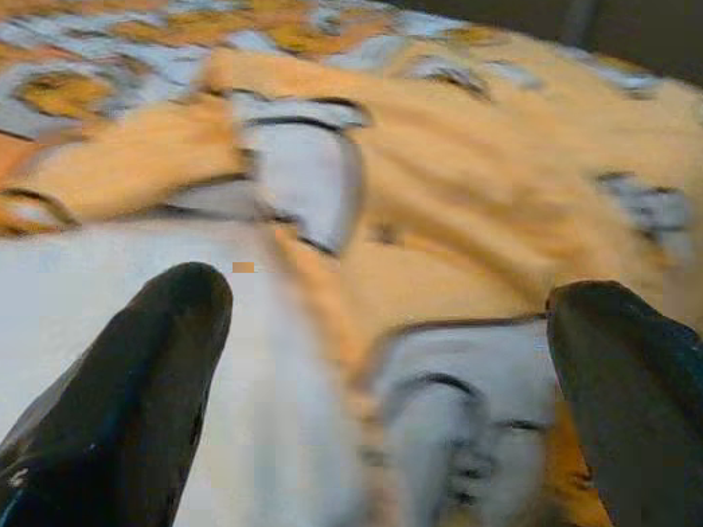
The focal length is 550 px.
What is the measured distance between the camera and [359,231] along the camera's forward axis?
38.5cm

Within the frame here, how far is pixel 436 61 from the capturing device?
56.8 centimetres

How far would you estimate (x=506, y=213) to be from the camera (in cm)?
40.4

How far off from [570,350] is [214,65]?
1.406 ft

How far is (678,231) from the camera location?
0.549 m

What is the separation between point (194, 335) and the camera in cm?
8.5

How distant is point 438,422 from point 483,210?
15.9 cm

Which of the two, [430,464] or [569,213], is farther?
[569,213]

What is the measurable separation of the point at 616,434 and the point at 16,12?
1.029 metres

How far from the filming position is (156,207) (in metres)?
0.411

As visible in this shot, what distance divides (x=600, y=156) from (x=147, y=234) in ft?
1.278

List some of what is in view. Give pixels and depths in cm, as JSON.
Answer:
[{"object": "blanket", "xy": [448, 186], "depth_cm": 40.1}]

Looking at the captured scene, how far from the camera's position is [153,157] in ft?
1.400

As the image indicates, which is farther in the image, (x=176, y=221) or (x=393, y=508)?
(x=176, y=221)

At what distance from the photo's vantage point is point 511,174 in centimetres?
40.9

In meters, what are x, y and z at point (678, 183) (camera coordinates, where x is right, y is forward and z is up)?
(0.341, 0.575, 0.083)

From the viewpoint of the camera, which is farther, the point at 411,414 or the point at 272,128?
the point at 272,128

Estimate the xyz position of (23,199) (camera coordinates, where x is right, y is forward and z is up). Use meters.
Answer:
(-0.246, 0.408, 0.048)
